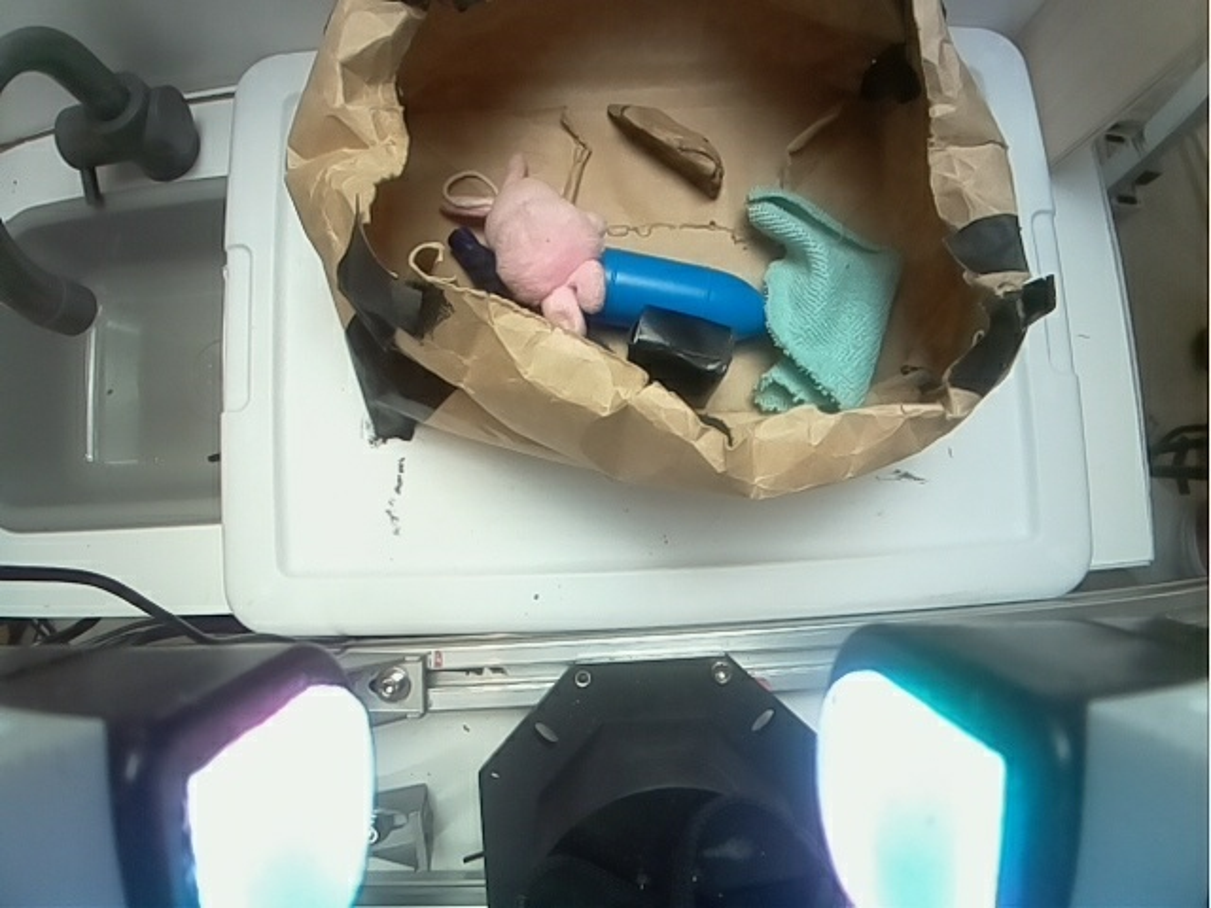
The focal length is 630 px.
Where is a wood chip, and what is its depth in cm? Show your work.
Location: (666, 144)
Opposite edges: (619, 104), (723, 179)
Apparent size = √((723 - 619)² + (179 - 104)²) = 128 px
True size ≈ 6.2 cm
Distance from the camera = focal length × true size / apparent size = 630 × 6.2 / 128 = 30.5 cm
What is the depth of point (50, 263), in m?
0.305
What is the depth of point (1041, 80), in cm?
29.7
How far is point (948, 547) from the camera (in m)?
0.284
